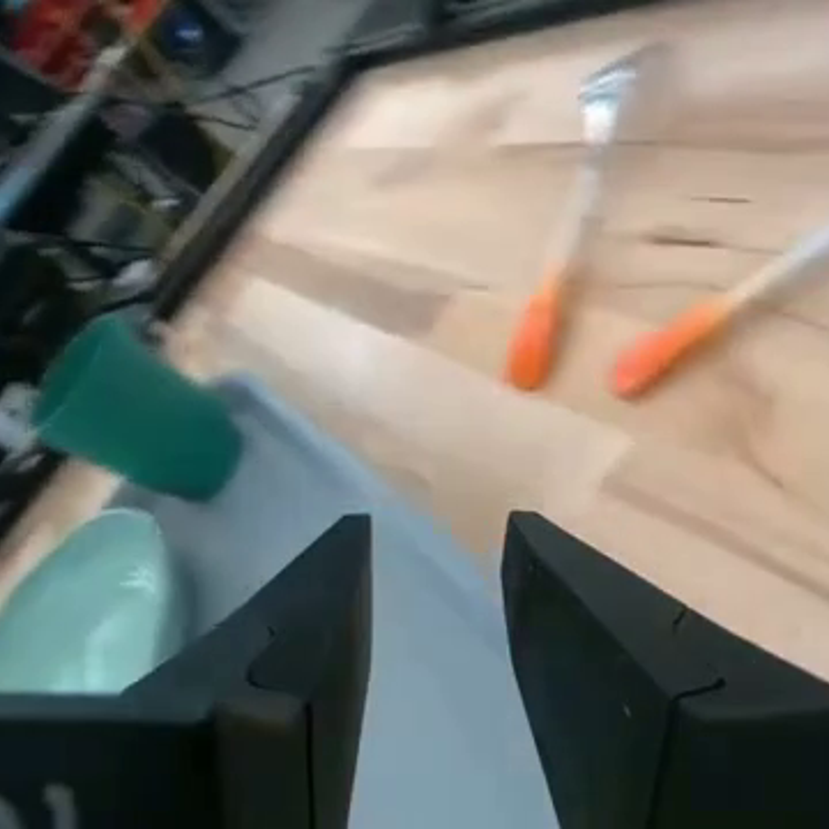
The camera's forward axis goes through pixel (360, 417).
Determine the vector, in metres, from the camera's origin to the cup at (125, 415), with components along x right, y down, z forward.
(-0.130, -0.002, 0.400)
